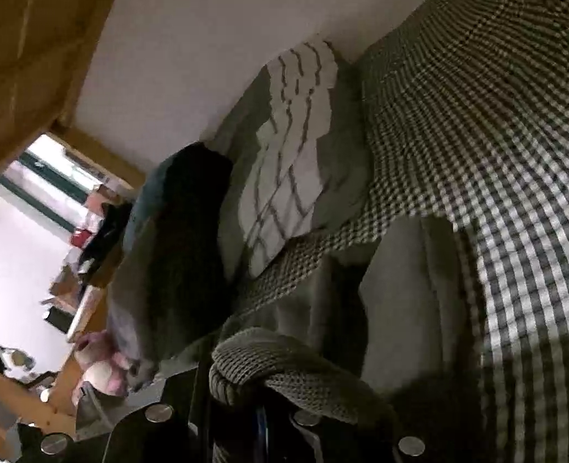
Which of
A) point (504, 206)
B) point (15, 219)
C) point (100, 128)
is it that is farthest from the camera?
point (15, 219)

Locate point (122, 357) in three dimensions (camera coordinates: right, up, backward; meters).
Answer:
(-0.532, -0.413, -0.979)

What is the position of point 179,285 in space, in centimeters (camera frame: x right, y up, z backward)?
(-21.7, -11.1, -67.8)

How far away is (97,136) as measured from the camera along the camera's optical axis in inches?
60.04

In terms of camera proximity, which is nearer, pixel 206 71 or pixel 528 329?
pixel 528 329

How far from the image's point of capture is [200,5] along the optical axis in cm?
99.4

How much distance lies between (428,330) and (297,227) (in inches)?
13.94

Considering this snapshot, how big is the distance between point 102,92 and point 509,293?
1639mm

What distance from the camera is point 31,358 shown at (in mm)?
958

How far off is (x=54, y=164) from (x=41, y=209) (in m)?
0.53

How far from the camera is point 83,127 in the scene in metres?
1.49

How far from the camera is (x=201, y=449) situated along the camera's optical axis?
0.220 feet

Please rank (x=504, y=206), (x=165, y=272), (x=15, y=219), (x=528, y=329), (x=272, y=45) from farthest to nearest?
(x=15, y=219)
(x=272, y=45)
(x=165, y=272)
(x=504, y=206)
(x=528, y=329)

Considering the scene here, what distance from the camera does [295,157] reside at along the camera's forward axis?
0.59m

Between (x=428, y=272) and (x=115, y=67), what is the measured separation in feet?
4.81

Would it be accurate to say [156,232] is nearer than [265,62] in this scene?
Yes

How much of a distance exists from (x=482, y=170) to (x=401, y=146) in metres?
0.19

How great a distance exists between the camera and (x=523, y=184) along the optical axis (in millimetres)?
264

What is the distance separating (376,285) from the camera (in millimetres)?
304

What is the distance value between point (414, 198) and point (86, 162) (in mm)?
1674

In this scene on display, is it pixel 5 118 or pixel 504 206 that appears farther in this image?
pixel 5 118

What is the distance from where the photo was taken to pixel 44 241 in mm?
2360

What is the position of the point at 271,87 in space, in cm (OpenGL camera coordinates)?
(-2.8, 42.9, -95.6)
